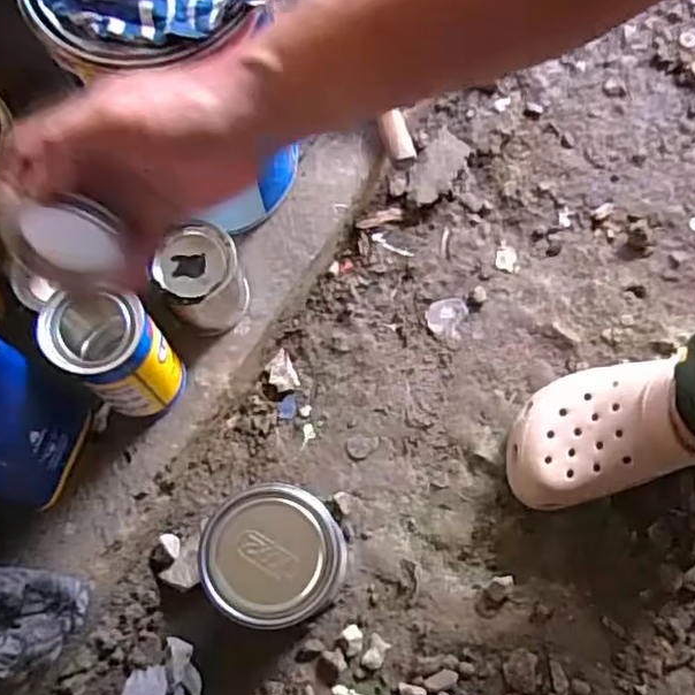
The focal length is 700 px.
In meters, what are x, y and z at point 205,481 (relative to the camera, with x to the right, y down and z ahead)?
(-0.131, 0.128, 0.647)

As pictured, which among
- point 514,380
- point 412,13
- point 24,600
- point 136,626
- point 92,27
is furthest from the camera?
point 514,380

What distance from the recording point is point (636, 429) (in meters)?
0.58

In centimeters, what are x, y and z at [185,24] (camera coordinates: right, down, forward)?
(-10.2, -20.0, 49.3)

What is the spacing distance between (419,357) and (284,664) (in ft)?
1.03

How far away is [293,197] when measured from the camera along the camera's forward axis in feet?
2.26

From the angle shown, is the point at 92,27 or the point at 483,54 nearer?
the point at 483,54

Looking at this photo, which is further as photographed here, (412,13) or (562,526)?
(562,526)

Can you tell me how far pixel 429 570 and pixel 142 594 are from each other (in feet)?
0.86

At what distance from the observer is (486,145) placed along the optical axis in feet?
2.48

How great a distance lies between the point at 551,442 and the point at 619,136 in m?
0.37

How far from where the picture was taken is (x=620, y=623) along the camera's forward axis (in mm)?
603

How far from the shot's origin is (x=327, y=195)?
69.4cm

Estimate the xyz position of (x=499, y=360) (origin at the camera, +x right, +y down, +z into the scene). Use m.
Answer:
(0.148, 0.017, 0.682)

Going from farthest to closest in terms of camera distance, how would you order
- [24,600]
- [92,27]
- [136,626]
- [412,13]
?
1. [136,626]
2. [24,600]
3. [92,27]
4. [412,13]

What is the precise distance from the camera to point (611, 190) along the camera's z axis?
759 millimetres

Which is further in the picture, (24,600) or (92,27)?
(24,600)

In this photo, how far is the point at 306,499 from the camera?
0.52m

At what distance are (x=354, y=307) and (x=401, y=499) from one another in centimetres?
19.2

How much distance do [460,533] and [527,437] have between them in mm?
107

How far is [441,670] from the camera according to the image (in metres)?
0.59

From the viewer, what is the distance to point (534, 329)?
27.29 inches

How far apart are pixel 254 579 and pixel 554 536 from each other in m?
0.29
